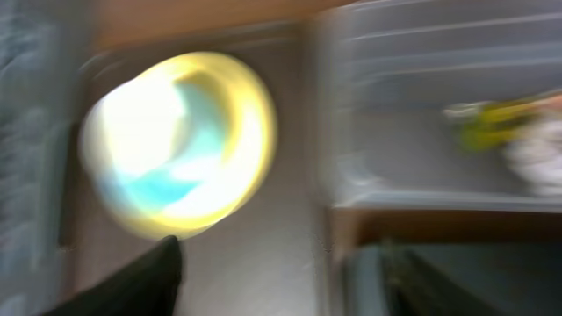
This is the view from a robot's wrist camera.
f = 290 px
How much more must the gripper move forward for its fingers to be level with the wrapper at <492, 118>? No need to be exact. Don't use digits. fifteen centimetres
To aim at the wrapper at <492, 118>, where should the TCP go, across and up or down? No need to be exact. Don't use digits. right seventeen centimetres / up zero centimetres
